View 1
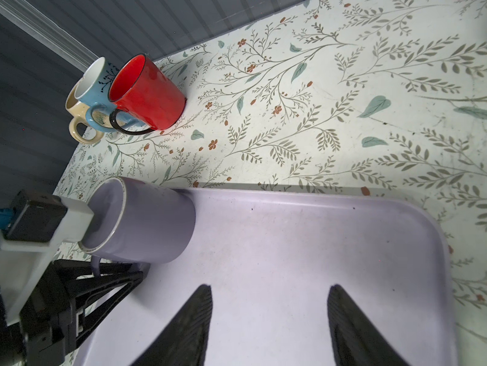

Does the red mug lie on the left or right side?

Left

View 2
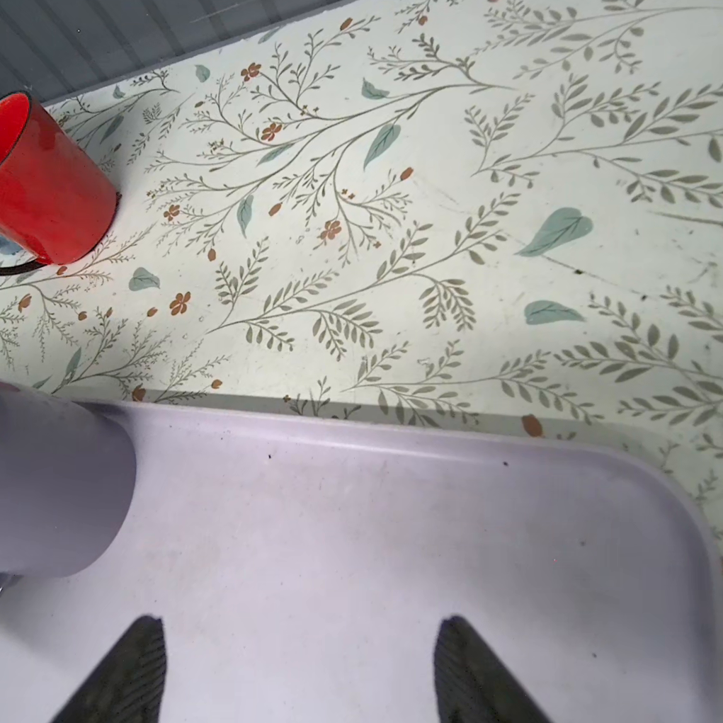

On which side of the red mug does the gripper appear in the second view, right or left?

Right

